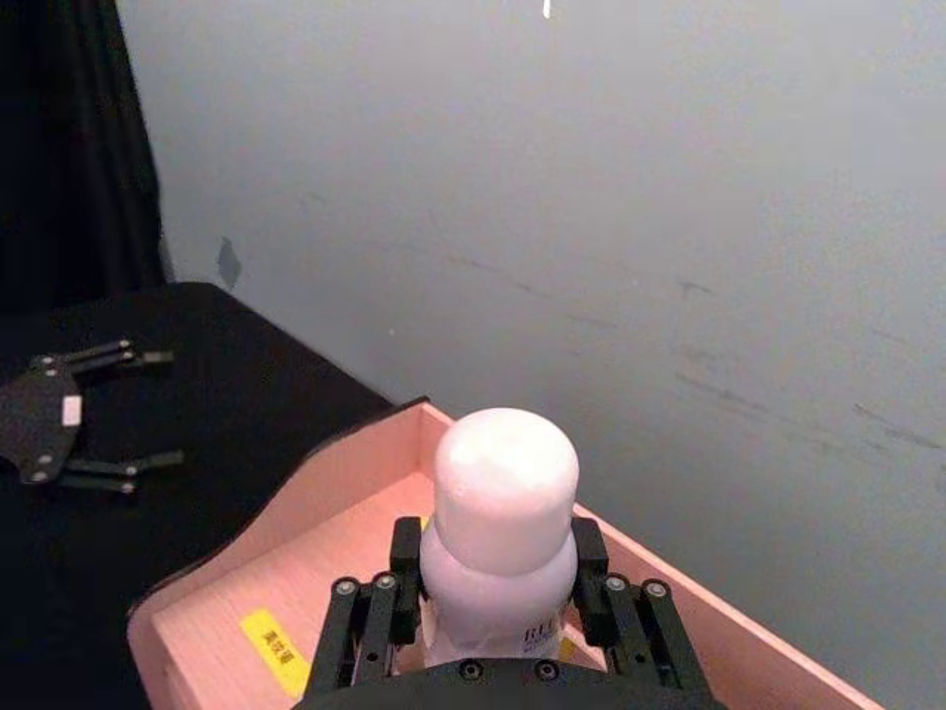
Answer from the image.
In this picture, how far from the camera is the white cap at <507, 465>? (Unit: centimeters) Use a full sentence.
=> The white cap at <507, 465> lies at roughly 12.3cm from the camera.
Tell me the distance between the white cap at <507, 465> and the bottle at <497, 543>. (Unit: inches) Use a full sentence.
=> The white cap at <507, 465> and the bottle at <497, 543> sit about 0.7in from each other.
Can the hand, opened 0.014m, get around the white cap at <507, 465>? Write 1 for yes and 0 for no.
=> 0
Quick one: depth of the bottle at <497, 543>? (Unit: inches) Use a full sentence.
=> Seen from the camera, the bottle at <497, 543> lies at a depth of 4.9in.
